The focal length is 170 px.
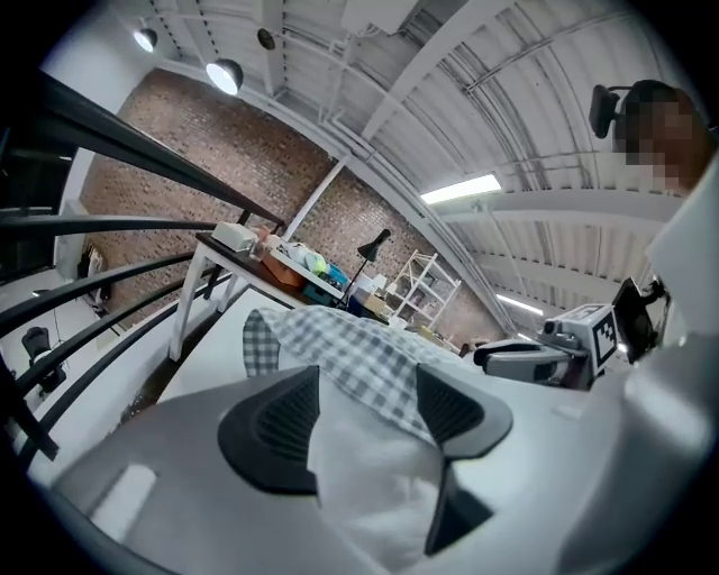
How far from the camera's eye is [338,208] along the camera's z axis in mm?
2764

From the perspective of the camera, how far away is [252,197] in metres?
2.293

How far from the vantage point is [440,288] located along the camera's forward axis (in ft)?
12.544

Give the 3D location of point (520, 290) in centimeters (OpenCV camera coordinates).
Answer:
(401.5, 18.4, 345.1)

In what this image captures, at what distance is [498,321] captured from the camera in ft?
15.967

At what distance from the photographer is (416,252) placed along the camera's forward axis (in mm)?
3326

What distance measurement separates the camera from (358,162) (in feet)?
8.597

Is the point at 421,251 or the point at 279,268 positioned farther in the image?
the point at 421,251

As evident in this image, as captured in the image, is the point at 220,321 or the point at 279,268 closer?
the point at 220,321

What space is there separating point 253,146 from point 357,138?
1751 mm

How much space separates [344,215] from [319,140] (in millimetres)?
1384

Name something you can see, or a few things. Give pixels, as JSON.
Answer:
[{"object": "white pillow", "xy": [371, 472]}]

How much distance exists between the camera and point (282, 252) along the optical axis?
718 mm

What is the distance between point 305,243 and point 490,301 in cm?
529.3

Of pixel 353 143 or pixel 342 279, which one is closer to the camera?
pixel 342 279

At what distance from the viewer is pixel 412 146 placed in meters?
2.061

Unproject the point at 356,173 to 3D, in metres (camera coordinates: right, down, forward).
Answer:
(-0.131, -1.924, 2.670)

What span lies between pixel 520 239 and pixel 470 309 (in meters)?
2.629
